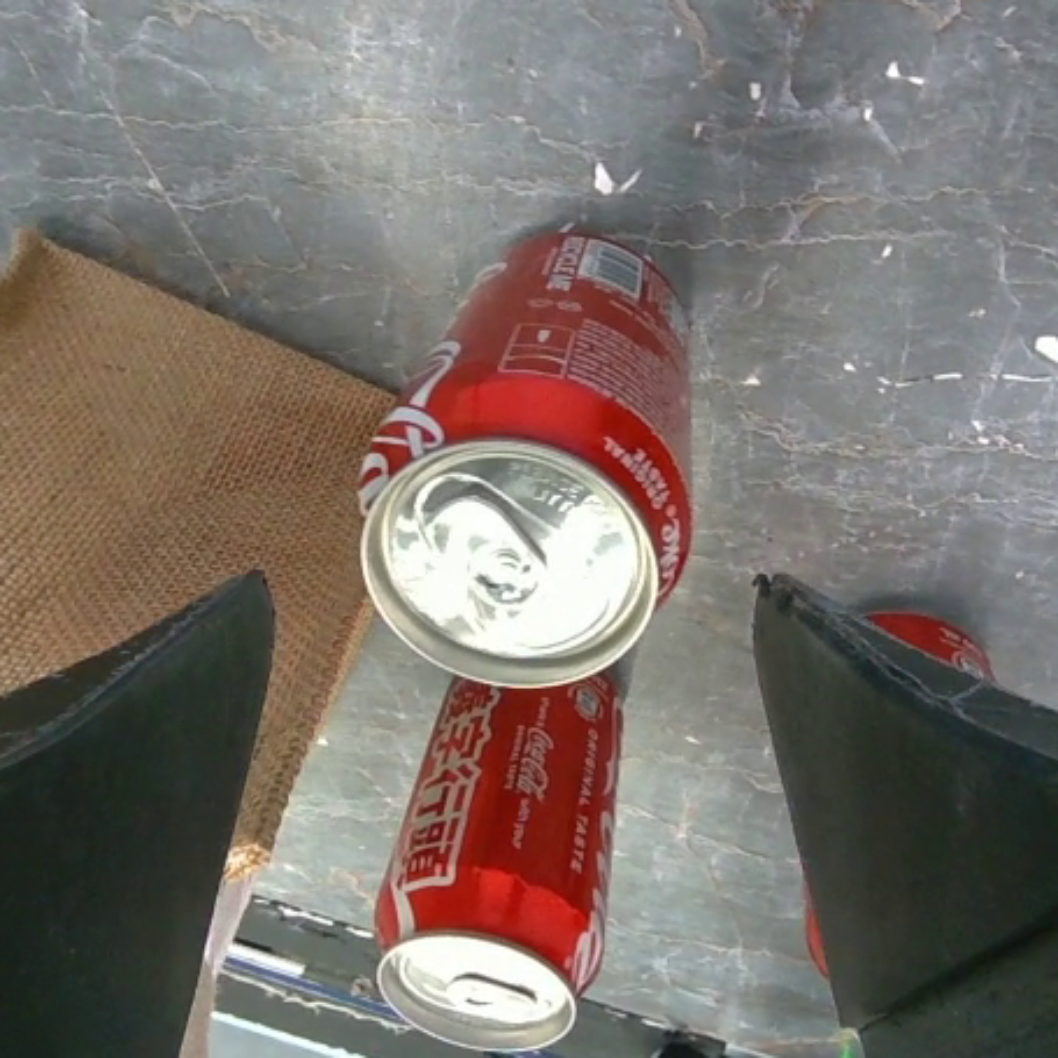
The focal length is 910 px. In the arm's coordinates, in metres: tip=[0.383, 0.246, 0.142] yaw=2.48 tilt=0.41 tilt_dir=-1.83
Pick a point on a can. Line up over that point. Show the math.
Can: pixel (524, 470)
Where the gripper would land: (522, 560)
Offset right in the picture ≈ -0.001 m
Offset up in the picture ≈ 0.017 m
Picture right, in the arm's axes = (cos(yaw), sin(yaw)) = (cos(2.48), sin(2.48)) = (-0.789, 0.614)
Picture up, in the arm's axes = (-sin(yaw), cos(yaw)) = (-0.614, -0.789)
Move = offset right × picture right + offset up × picture up = -0.001 × (-0.789, 0.614) + 0.017 × (-0.614, -0.789) = (-0.010, -0.014) m
New position = tip + move = (0.383, 0.246) + (-0.010, -0.014) = (0.373, 0.232) m
Distance to move = √((-0.010)² + (-0.014)²) = 0.017 m
Lined up to begin with (within 0.02 m)? 0.017 < 0.02, so yes
